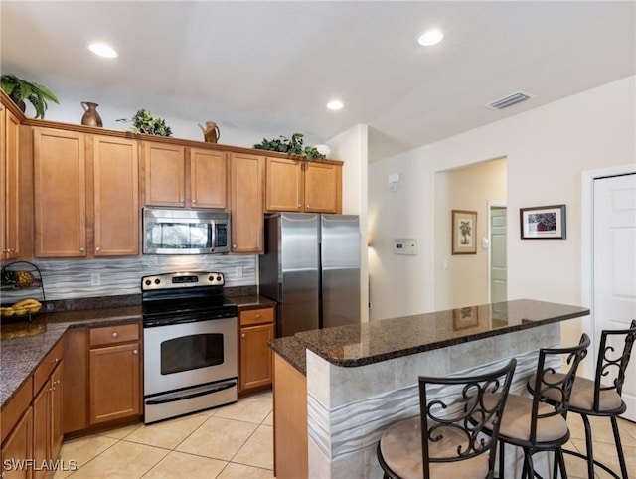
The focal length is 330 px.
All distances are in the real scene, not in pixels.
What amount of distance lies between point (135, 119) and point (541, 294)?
4.12m

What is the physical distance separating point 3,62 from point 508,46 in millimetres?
3509

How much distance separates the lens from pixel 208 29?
6.60 feet

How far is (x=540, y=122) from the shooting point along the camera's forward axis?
316 cm

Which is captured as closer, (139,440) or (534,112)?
(139,440)

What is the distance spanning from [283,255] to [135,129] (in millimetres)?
1729

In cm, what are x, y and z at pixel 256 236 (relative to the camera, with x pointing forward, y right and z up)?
(344, -64, 4)

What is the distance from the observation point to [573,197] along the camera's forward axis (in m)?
2.94

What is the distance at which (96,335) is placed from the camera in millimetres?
2521

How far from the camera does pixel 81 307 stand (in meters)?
2.96

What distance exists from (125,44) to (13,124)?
0.99 meters

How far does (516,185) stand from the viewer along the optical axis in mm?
3391

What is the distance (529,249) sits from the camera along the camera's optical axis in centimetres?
328

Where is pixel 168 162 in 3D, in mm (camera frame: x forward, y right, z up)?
(3055, -1385, 713)

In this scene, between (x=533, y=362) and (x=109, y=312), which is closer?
(x=533, y=362)

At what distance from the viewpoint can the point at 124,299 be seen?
3123 mm

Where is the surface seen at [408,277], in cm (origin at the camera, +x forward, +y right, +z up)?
(470, 129, -54)

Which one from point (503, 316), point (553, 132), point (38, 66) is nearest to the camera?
point (503, 316)

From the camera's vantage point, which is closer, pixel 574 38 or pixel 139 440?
pixel 574 38

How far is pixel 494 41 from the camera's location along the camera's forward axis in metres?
2.11

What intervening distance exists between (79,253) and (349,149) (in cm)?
285

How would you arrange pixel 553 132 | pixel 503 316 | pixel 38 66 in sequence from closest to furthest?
pixel 503 316 < pixel 38 66 < pixel 553 132

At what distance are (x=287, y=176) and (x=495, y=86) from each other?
2.09m
